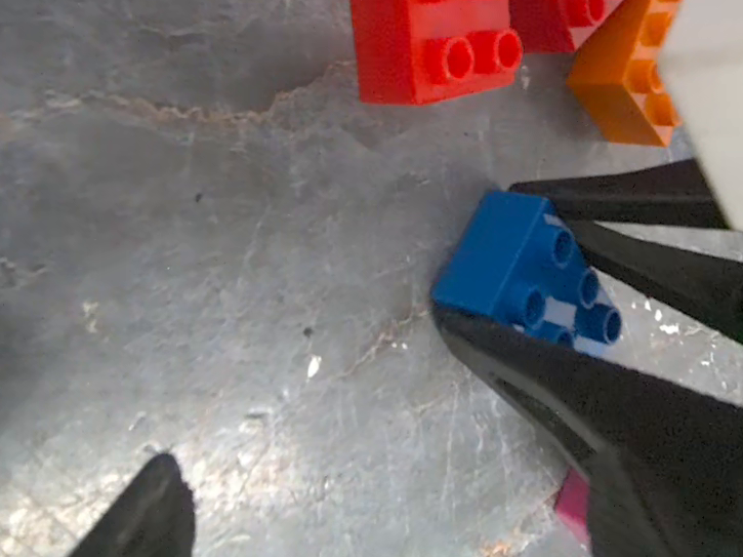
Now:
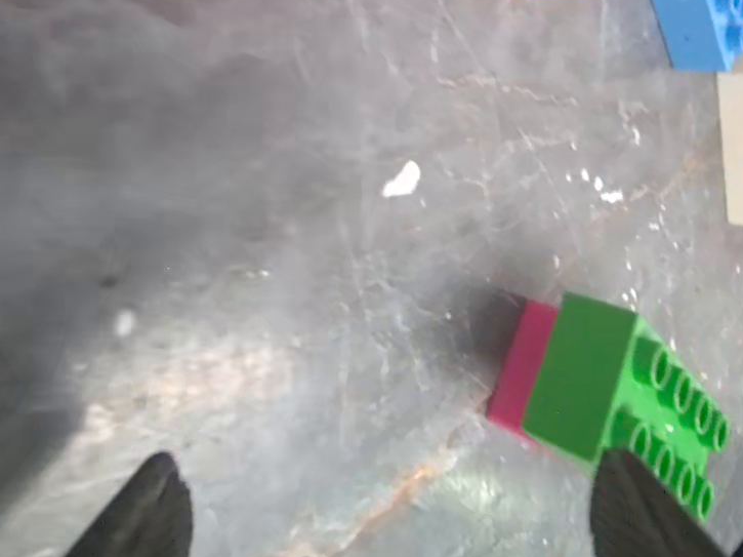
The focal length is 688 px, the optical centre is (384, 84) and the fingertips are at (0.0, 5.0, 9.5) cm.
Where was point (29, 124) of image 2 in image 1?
[277, 209]
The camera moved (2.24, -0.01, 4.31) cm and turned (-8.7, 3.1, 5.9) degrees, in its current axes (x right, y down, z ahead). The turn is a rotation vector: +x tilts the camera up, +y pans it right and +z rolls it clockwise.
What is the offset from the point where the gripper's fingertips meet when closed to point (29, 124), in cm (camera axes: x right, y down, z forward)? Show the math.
Match in image 1: (277, 209)
Lens distortion: small
With the camera's turn undone = (277, 209) rotated by (8.7, -3.1, -5.9) degrees = (249, 116)
Shift in x = 249 - 29 = 220 px
Pixels from centre = 249 - 384 = -135 px
Depth = (focal length · move right - pixels from centre · move ahead) / shift = (688 · 2.24 - (-135) · 4.31) / 220 = (1541.12 - (-581.85)) / 220 = 2122.97 / 220 = 9.6 cm
Right of the camera = (x - centre x) · depth / focal length = (29 - 384) · 9.6 / 688 = -5.0 cm
Down from the camera = (y - centre y) · depth / focal length = (124 - 84) · 9.6 / 688 = 0.6 cm
Offset = (right, down, depth) - fingertips = (-5.0, 0.6, 9.6) - (0.0, 5.0, 9.5) = (-5.0, -4.4, 0.1) cm
Between the fingers? no
